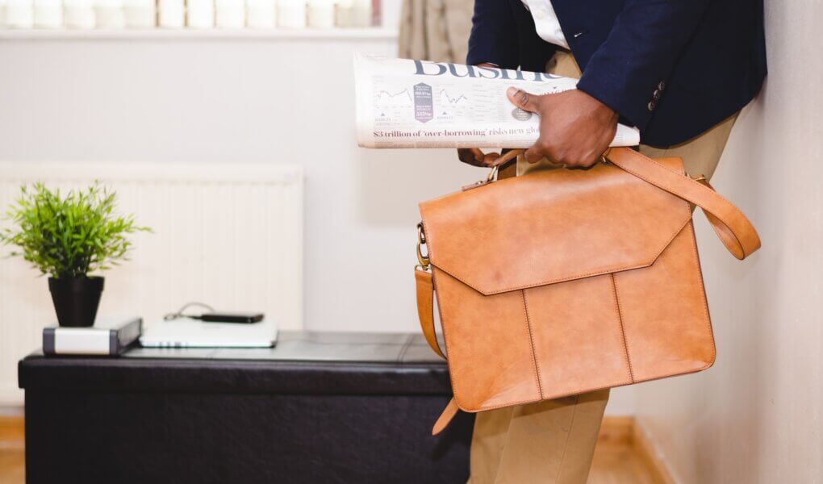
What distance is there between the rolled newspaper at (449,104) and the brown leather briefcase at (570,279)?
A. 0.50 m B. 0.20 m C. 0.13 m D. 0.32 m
D.
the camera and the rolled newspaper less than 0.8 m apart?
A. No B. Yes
A.
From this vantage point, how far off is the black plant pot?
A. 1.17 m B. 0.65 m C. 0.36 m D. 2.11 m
D.
